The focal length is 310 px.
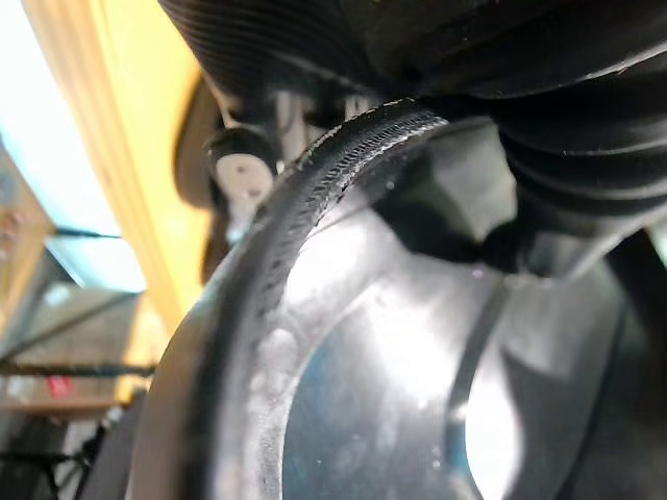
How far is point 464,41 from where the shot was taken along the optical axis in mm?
48

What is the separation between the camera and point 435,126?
0.216 ft

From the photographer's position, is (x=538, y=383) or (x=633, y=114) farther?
(x=538, y=383)

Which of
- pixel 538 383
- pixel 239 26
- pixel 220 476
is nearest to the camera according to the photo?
pixel 220 476

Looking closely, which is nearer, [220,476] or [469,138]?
[220,476]

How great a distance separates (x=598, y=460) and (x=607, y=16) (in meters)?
0.133

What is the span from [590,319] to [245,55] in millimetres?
163

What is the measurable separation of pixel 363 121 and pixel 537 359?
10.6cm

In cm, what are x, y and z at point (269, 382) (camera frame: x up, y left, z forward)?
(-2.5, 1.5, 6.2)

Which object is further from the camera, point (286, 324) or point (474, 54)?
point (286, 324)

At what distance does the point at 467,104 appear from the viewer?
2.50 inches

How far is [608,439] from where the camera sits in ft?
0.358

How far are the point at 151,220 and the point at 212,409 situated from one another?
42.1 cm

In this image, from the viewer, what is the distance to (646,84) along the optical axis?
4.1 centimetres

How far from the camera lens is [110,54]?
0.239m

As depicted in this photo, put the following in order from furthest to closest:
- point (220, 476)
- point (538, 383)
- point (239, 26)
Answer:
point (538, 383)
point (239, 26)
point (220, 476)

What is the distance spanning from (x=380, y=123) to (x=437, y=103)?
12 millimetres

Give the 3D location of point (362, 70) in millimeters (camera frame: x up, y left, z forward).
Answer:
(41, -4, 68)

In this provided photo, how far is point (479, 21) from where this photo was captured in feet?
0.149

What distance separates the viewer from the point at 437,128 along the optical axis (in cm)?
6.7

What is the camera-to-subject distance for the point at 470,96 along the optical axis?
0.062 meters

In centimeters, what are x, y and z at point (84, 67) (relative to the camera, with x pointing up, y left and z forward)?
(14.8, 20.0, 24.0)

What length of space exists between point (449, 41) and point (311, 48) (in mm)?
35
